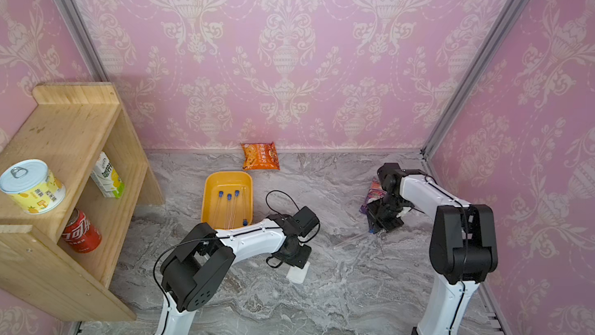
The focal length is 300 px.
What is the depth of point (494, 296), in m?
0.913
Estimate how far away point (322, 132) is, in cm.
119.6
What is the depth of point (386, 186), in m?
0.791
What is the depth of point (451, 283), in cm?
56.0
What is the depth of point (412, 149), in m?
1.272
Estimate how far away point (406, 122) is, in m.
1.159
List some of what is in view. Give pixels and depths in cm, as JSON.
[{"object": "wooden shelf unit", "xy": [48, 221], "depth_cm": 53.1}, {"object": "green white drink carton", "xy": [111, 186], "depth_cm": 78.7}, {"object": "yellow tin can", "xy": [48, 192], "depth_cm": 52.7}, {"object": "red cola can", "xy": [78, 233], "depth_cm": 66.2}, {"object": "orange snack bag", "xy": [263, 155], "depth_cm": 116.6}]
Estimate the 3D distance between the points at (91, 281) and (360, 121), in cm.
98.7
